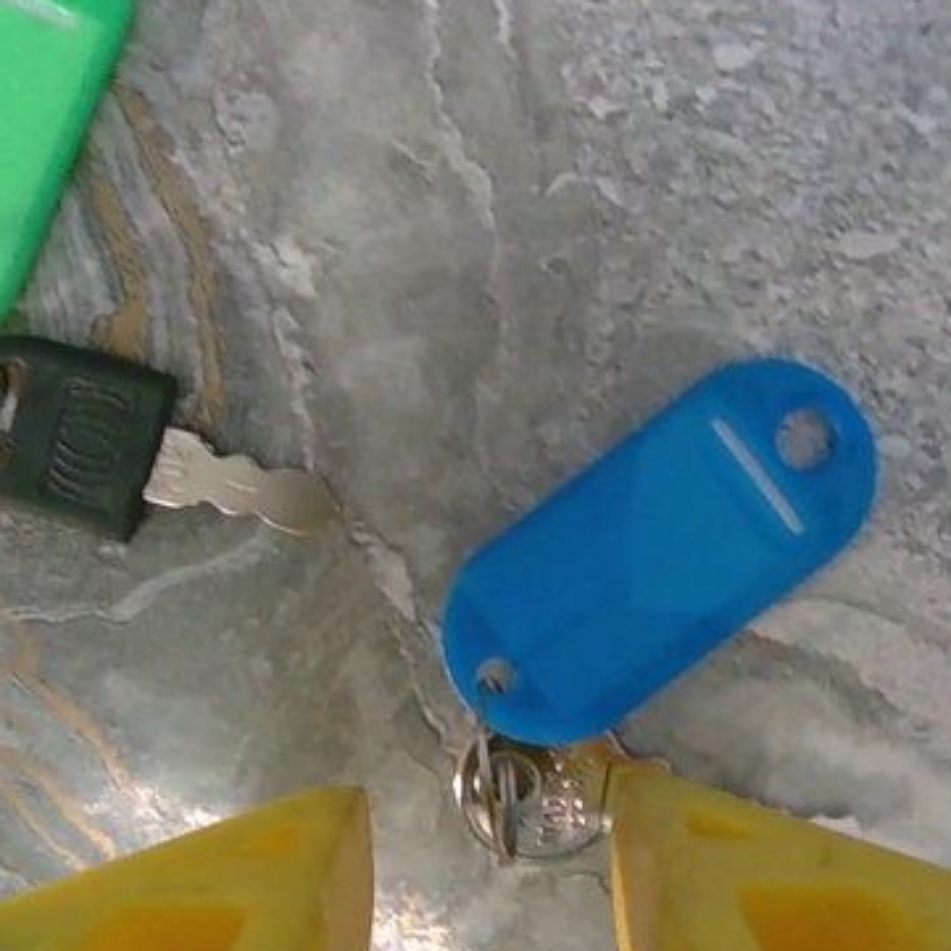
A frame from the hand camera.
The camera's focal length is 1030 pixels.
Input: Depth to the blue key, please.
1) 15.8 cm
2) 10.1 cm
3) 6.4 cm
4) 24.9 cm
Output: 2
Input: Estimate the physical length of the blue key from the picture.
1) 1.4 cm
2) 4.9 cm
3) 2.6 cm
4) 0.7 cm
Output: 2
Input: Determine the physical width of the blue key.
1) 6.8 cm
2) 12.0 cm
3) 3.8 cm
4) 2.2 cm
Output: 4
